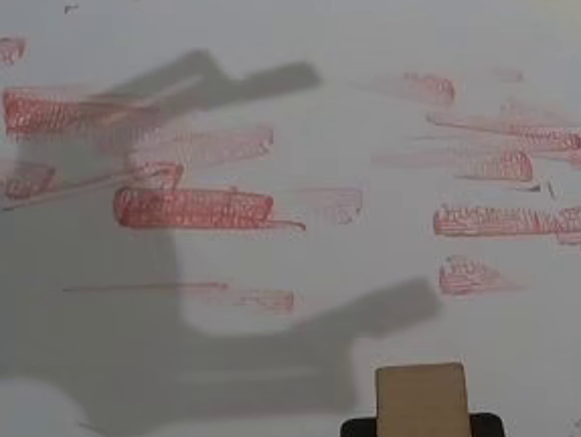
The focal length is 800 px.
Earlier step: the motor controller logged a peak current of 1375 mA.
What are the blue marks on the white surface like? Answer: The marks are red, not blue.
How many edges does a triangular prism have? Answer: Nine edges
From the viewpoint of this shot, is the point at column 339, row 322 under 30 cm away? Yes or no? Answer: yes
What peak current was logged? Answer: 1375 mA
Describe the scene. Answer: A pale surface is covered with smeared, streaky red marks. A large grey shadow with angular, arm-like shapes falls across the left and middle. A tan block sits at the bottom edge, in front of something black.
